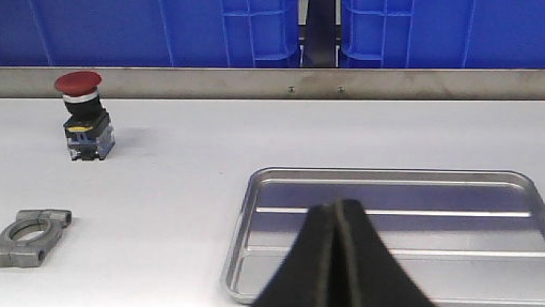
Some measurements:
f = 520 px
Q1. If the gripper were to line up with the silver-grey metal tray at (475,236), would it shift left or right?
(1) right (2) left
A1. (1)

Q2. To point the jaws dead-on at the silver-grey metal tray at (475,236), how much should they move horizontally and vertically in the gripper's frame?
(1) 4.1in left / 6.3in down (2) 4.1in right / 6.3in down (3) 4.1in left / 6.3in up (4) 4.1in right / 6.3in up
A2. (2)

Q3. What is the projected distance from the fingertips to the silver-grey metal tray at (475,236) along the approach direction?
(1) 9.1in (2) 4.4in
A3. (1)

